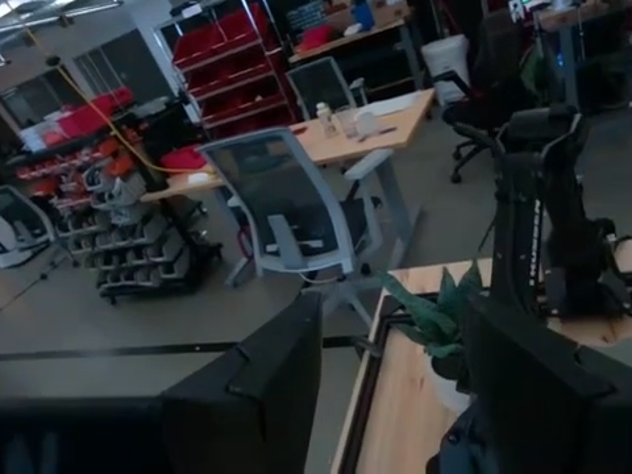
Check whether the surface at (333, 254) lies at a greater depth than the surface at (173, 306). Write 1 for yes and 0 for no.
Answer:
0
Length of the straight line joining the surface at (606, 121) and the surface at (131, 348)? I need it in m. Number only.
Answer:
3.36
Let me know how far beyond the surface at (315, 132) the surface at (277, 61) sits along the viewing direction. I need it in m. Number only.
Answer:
2.27
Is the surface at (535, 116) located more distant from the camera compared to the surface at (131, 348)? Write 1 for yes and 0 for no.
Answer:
0
